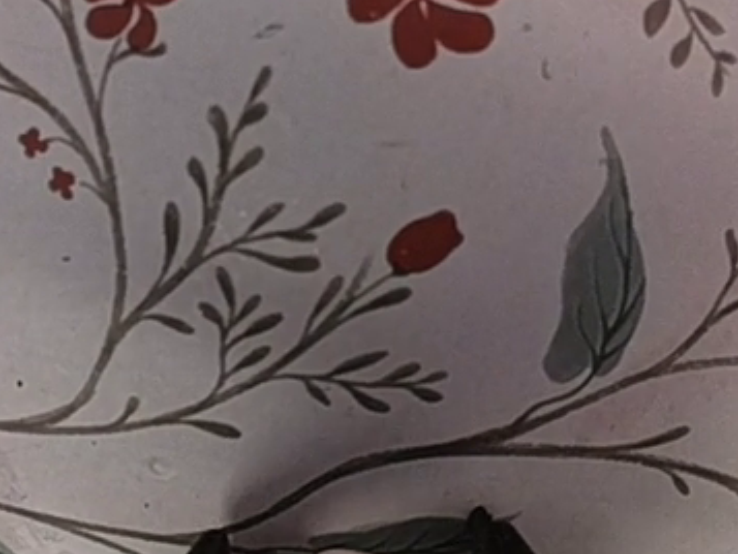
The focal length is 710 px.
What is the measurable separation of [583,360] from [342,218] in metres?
0.037

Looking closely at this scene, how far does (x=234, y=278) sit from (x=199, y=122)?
2.0 centimetres

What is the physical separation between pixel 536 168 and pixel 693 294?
0.028 metres

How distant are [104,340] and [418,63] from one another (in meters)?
0.055

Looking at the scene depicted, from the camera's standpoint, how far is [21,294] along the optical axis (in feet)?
0.292

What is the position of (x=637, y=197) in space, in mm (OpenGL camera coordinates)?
(33, 9, -83)

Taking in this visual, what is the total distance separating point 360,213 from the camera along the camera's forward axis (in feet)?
0.276

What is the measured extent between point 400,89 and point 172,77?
27 millimetres

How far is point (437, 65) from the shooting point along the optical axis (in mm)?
78

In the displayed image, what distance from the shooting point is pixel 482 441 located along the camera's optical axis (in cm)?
9.4

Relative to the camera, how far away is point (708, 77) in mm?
78

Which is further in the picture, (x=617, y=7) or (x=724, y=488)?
(x=724, y=488)

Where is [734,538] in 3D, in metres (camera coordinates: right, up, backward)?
(0.059, -0.044, -0.099)

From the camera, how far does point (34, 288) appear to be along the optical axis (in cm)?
8.9

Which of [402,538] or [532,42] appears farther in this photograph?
[402,538]

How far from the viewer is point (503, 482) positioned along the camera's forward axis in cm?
9.6

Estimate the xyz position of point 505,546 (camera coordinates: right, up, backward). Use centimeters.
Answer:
(1.8, -3.6, -8.8)

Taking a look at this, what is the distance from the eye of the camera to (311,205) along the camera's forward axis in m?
0.084

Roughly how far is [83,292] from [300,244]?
0.099 feet

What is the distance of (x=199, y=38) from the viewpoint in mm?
78
